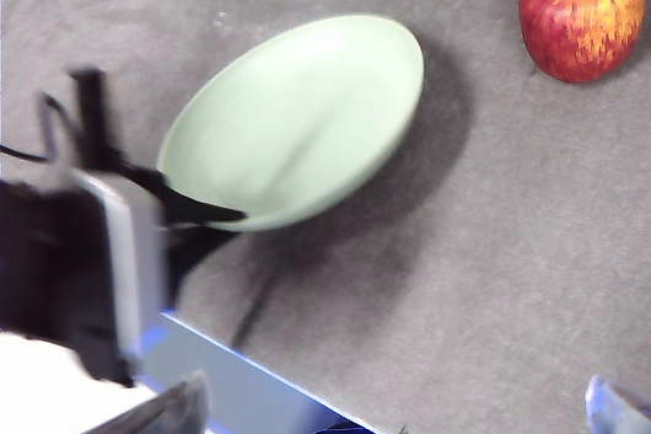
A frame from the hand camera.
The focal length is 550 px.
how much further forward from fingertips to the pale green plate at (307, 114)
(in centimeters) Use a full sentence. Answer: Moving straight along its axis, the tool tip reaches the level of the pale green plate at (307, 114) after 31.8 cm.
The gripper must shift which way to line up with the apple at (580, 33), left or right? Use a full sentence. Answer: The lateral correction needed for the apple at (580, 33) is to the right.
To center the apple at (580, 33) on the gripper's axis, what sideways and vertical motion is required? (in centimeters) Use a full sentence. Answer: Move the gripper 9.9 cm to the right and 9.1 cm up.
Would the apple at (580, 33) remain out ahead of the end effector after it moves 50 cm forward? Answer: Nope.
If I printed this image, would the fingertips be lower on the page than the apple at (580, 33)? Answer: Yep.
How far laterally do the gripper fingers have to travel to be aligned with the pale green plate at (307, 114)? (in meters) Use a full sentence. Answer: Relative to the jaws, the side-to-side position of the pale green plate at (307, 114) is 0.070 m to the left.
